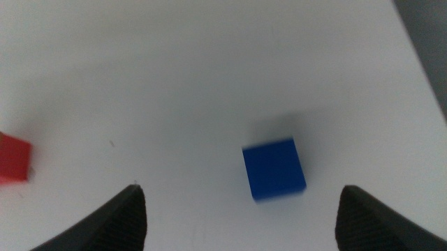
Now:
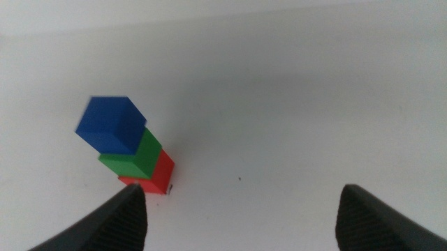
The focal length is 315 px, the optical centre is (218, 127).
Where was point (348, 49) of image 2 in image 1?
out of view
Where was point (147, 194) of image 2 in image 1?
[6, 187]
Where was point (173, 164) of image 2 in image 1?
[29, 145]
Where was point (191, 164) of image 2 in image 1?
[52, 138]
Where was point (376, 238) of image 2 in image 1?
on the gripper
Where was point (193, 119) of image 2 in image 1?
[46, 83]
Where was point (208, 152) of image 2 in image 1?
[70, 119]
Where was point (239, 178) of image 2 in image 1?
[112, 142]
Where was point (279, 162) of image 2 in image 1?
[153, 112]
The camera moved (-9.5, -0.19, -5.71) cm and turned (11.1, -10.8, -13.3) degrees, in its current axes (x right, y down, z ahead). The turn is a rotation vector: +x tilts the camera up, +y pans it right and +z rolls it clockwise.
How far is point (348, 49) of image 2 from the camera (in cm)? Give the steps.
Match in image 1: out of view, so can't triangulate
Depth: about 54.8 cm
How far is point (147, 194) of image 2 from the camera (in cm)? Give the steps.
Match in image 1: (6, 187)
Lens distortion: small
With the camera's turn undone = (6, 187) rotated by (-11.1, 10.8, 13.3) degrees = (63, 201)
Disparity in x = 63 - 147 = -84 px
Pixels from centre = 63 - 218 = -155 px
Depth = (focal length * move right - pixels from centre * move ahead) / disparity = (315 * (-9.5) - (-155) * (-5.71)) / (-84) = (-2992.5 - 885.05) / (-84) = -3877.55 / (-84) = 46.2 cm
